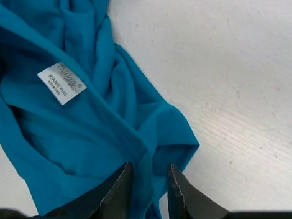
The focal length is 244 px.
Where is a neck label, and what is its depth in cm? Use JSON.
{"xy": [62, 83], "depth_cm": 16.6}
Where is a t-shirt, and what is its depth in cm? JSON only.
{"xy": [66, 132], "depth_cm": 18.1}
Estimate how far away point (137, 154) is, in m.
0.161
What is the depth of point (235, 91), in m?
0.216
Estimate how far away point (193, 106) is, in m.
0.222
